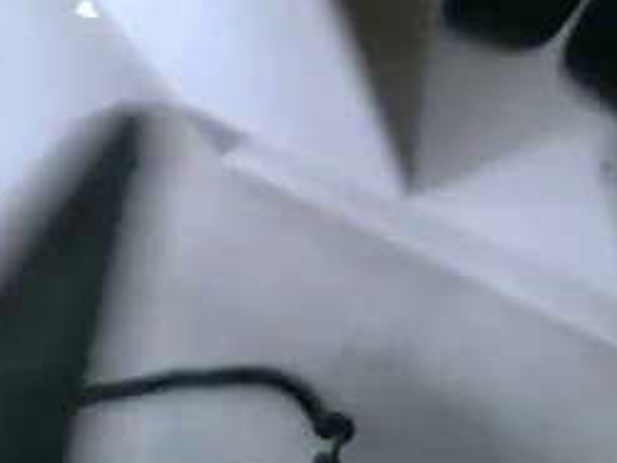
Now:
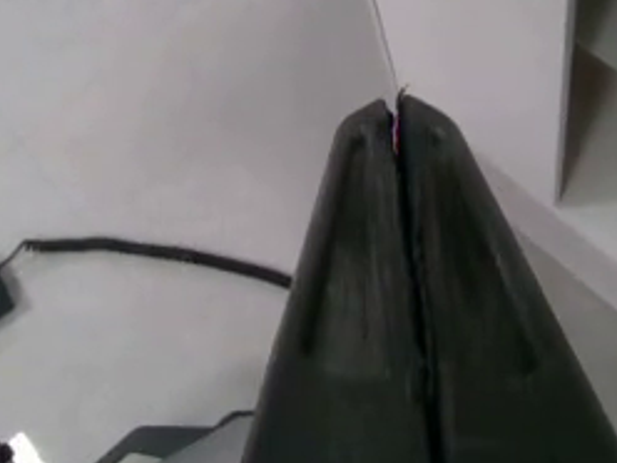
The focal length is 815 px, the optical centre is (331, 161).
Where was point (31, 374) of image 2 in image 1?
out of view
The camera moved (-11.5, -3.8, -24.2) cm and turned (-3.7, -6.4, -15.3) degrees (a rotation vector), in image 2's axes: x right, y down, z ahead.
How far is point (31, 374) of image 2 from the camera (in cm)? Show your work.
Same point in image 1: out of view, so can't triangulate
Depth by eye: about 113.9 cm
